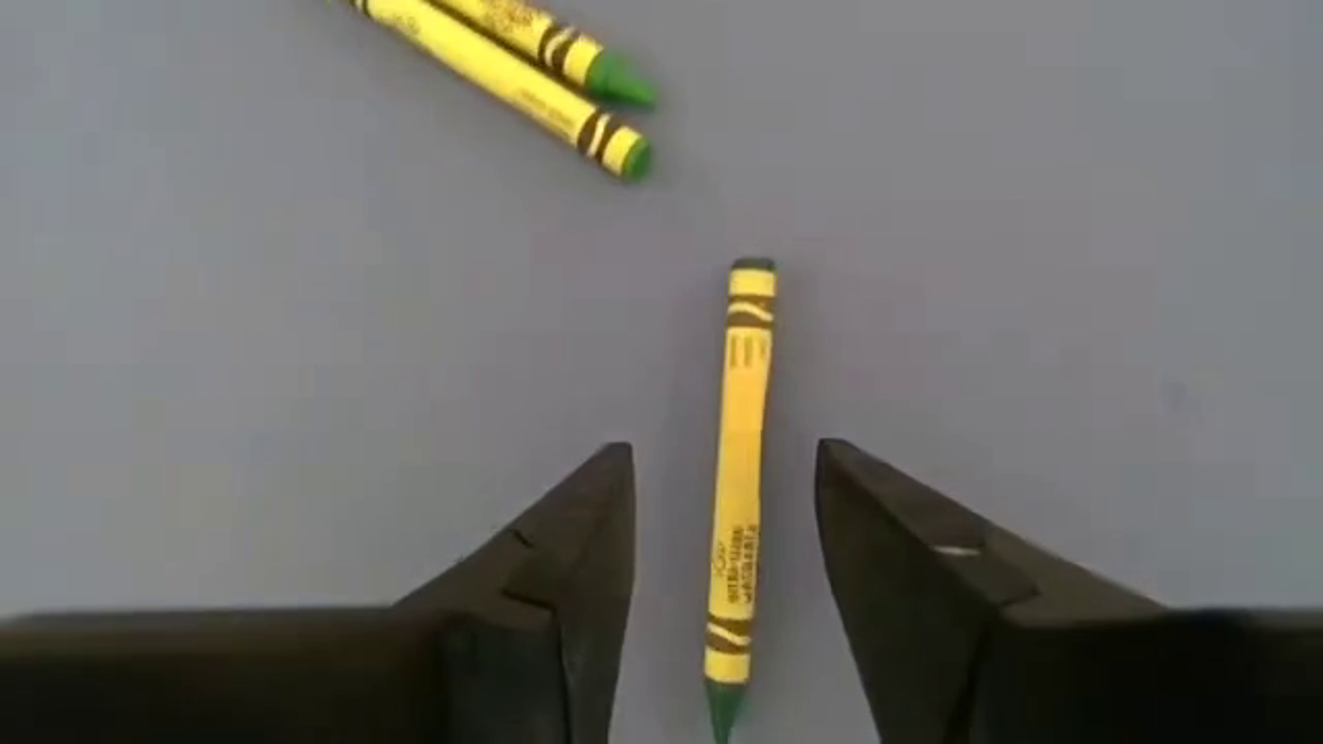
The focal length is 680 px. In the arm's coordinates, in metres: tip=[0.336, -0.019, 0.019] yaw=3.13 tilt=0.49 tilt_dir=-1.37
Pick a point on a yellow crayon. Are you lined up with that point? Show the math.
Yellow crayon: at (734, 486)
Going straight down, the gripper lands at: (727, 481)
Error right in the picture ≈ 0.001 m
Error up in the picture ≈ -0.001 m
Picture right, in the arm's axes = (cos(yaw), sin(yaw)) = (cos(3.13), sin(3.13)) = (-1.000, 0.012)
Picture up, in the arm's axes = (-sin(yaw), cos(yaw)) = (-0.012, -1.000)
Move = error right * picture right + error up * picture up = 0.001 * (-1.000, 0.012) + (-0.001) * (-0.012, -1.000) = (-0.001, 0.001) m
Goal = tip + move = (0.336, -0.019) + (-0.001, 0.001) = (0.335, -0.018) m
Distance to move = sqrt((-0.001)^2 + 0.001^2) = 0.001 m
Lined up (within 0.02 m)? 0.001 < 0.02, so yes
